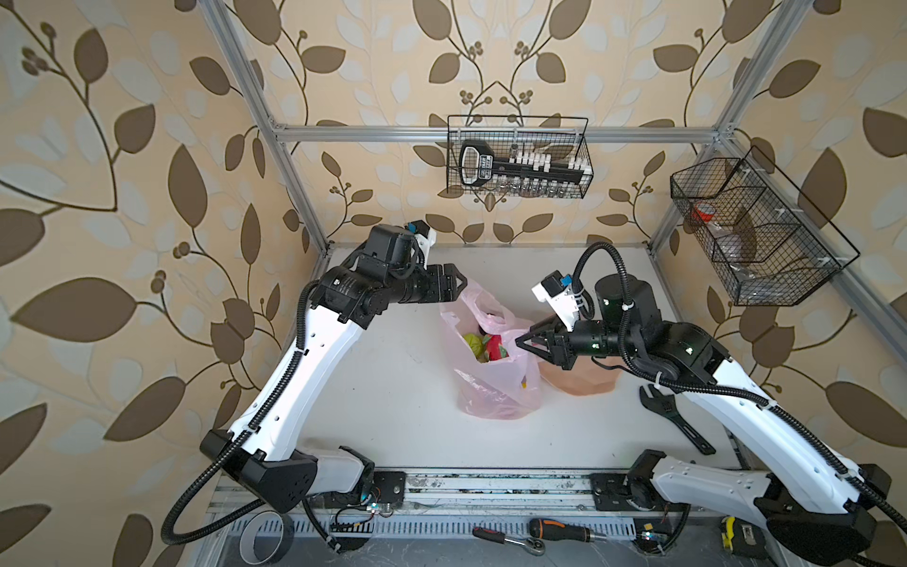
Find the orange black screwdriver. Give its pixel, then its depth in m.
(540, 527), 0.687 m
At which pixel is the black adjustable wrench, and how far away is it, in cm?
(656, 403), 86.8 cm
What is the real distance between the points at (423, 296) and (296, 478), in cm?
30.8
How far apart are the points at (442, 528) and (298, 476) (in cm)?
42.7
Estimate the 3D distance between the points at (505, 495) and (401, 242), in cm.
61.5
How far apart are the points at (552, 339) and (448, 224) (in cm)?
72.6
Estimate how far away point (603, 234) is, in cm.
122.2
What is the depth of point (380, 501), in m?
0.74
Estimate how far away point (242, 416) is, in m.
0.40
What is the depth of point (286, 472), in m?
0.40
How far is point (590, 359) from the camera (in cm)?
56.4
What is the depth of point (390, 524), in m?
0.72
